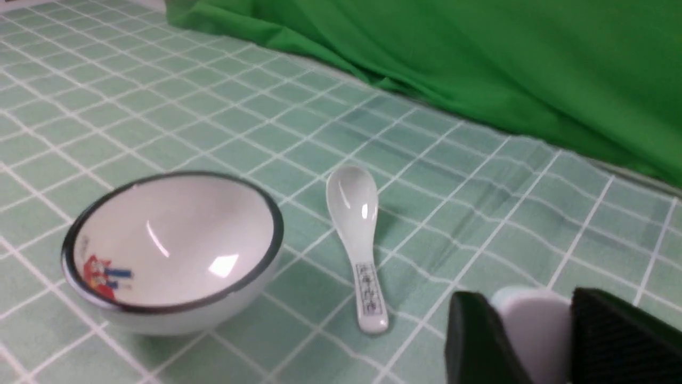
The real-world width of the white bowl at (171, 247) is close to 11 centimetres.
In the real scene, the spoon at (351, 187) and the white bowl at (171, 247) are separated by 13 centimetres, point to point.
Between the spoon and the white bowl at (171, 247), the one that lies farther from the camera is the spoon.
